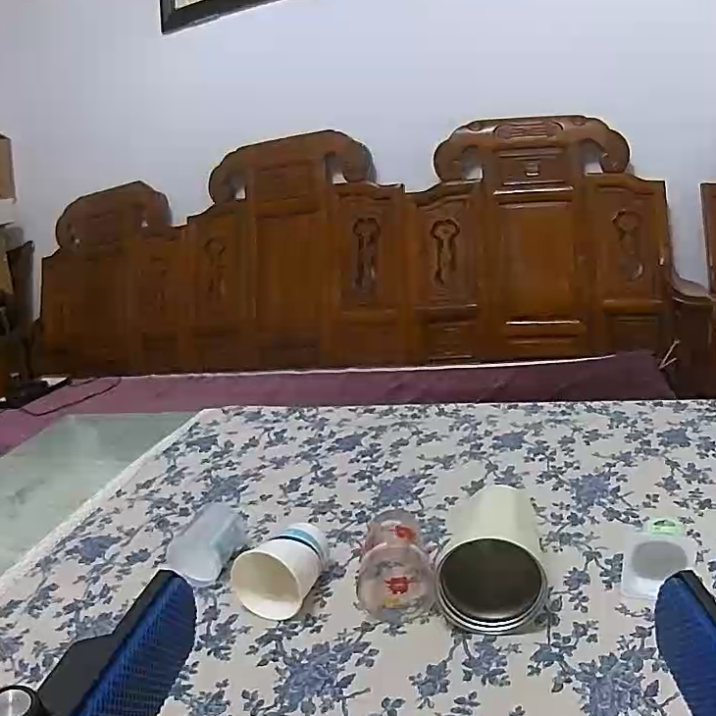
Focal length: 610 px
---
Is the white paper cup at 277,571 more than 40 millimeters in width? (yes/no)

yes

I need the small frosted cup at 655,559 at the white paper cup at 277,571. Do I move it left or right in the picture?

left

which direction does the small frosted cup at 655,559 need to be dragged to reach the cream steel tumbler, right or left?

left

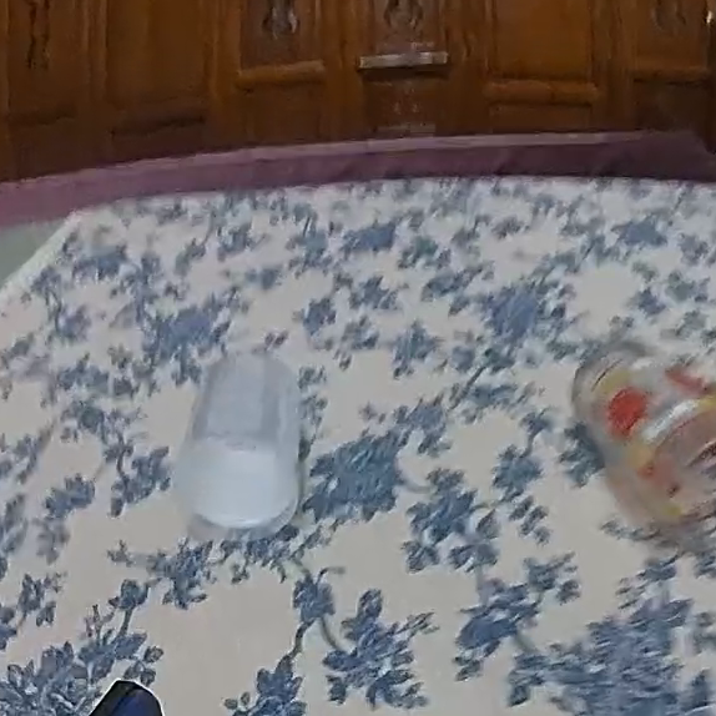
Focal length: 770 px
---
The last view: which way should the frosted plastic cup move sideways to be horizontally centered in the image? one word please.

right

